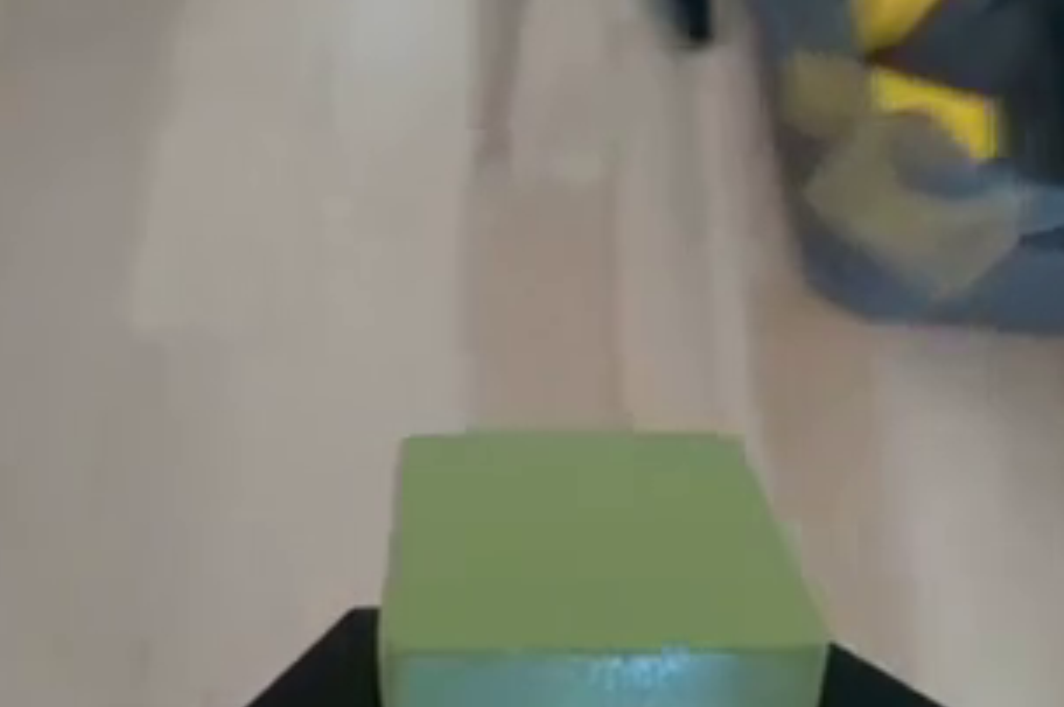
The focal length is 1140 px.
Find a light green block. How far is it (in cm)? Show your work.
Location: (596, 691)
Edge pixels: (383, 696), (820, 696)
Span in pixels = 820 - 383 = 437 px
True span ≈ 3.1 cm
Depth = focal length * true span / span in pixels = 1140 * 3.1 / 437 = 8.1 cm
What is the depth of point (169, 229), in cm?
32.0
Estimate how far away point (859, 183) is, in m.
0.354
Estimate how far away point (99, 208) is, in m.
0.317
